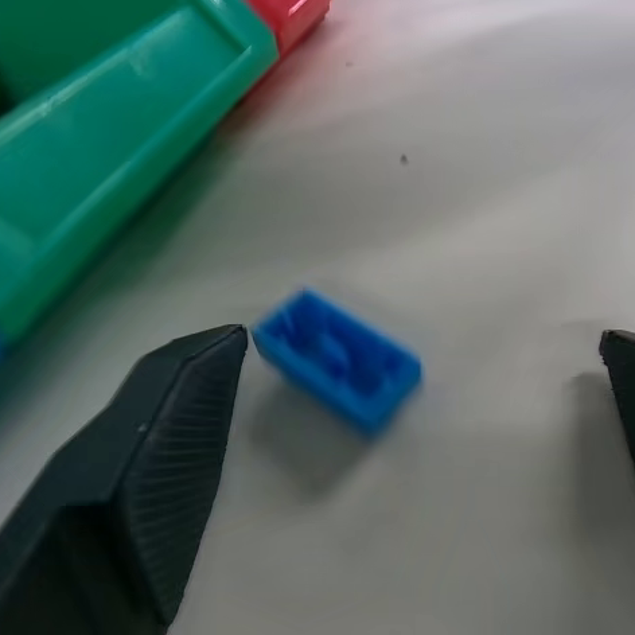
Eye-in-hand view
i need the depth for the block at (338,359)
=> Estimated at 104 millimeters.
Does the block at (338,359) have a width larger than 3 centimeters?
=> No
